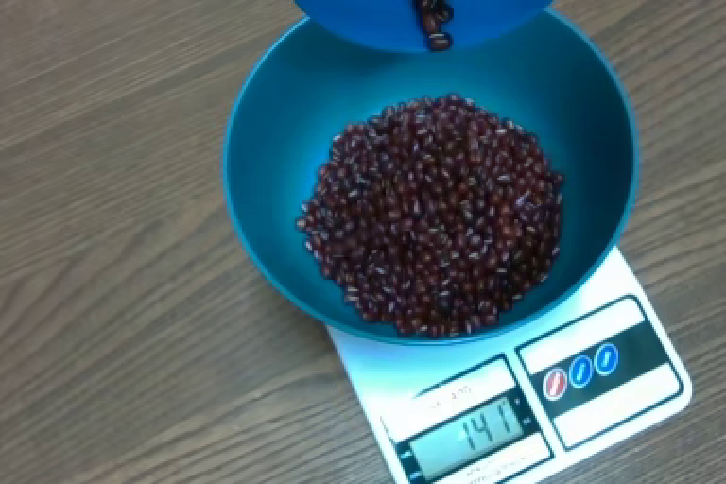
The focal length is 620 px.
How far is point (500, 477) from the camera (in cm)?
29.2
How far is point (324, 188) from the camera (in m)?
0.306
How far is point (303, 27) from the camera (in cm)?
26.4
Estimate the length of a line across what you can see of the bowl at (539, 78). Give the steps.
Actual span ~ 16.3 cm
Edges: (224, 186), (638, 173)
Apparent span = sqrt((638 - 224)**2 + (186 - 173)**2) = 414 px
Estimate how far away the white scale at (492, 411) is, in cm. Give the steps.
Actual span ~ 15.1 cm
Edges: (375, 434), (653, 310)
Apparent span = sqrt((653 - 375)**2 + (434 - 310)**2) = 304 px
Distance = focal length * actual span / apparent span = 620 * 15.1 / 304 = 30.8 cm
